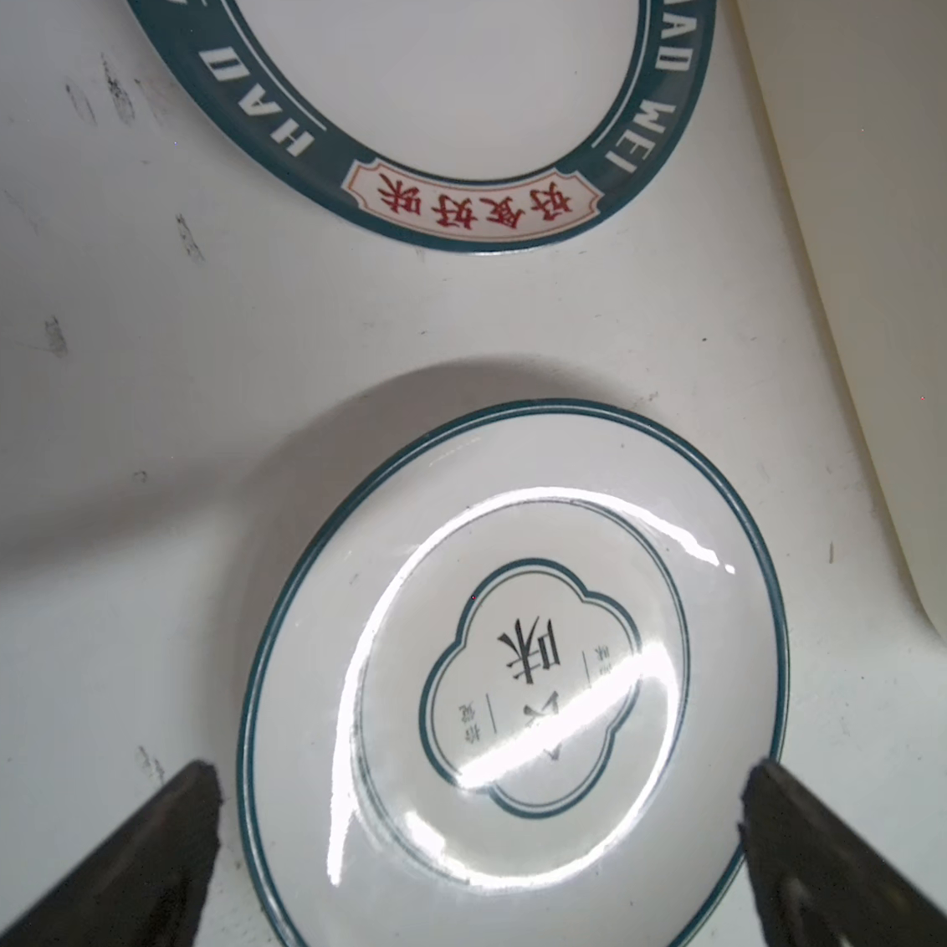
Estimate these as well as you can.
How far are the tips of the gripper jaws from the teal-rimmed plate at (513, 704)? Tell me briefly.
3.5 in from the fingertips.
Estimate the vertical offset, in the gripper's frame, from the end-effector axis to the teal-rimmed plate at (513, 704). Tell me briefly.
It's 2.3 in down.
